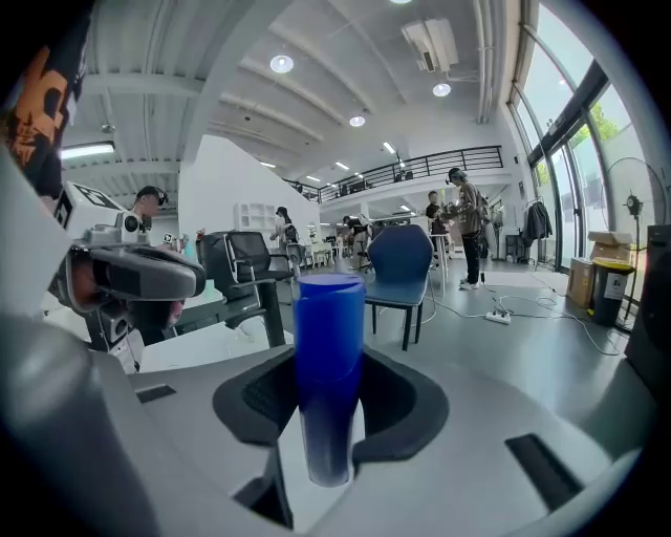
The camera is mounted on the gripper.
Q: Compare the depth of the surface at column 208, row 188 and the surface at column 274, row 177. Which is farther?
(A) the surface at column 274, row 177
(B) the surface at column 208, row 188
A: (A)
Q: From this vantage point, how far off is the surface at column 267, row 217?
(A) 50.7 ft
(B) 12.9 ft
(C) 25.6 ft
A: (B)
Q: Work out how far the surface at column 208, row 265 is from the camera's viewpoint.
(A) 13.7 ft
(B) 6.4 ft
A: (B)
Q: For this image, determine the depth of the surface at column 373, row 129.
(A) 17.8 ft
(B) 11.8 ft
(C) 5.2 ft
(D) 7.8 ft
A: (A)
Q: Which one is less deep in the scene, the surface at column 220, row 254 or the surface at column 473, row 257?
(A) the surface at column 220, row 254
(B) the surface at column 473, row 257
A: (B)
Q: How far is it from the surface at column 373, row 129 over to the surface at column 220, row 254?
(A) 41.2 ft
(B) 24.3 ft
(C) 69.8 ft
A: (B)
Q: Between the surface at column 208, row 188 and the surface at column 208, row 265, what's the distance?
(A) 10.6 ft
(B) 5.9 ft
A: (B)
